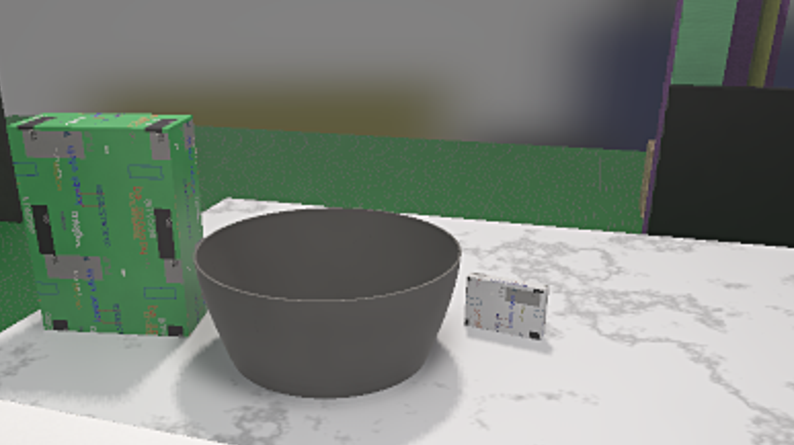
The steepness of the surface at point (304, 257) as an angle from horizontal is 75 deg.
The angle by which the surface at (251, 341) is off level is 75 deg.
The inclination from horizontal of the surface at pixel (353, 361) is 74 deg.
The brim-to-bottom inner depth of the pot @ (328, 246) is 0.099m.
